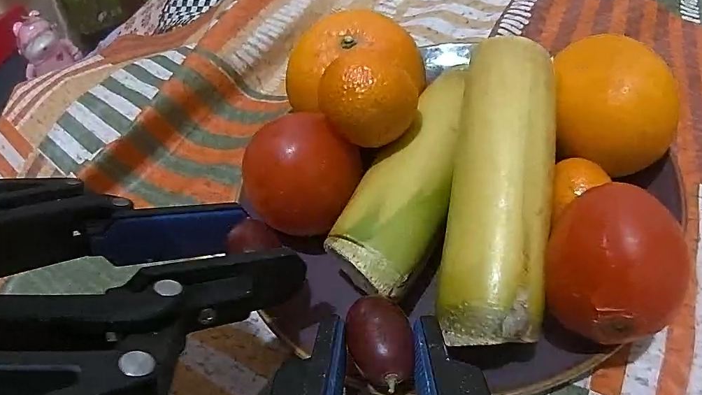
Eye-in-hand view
The small orange near (369,98) has a depth from the camera of 146 mm.
The estimated width of the small orange near (369,98) is 37 mm.
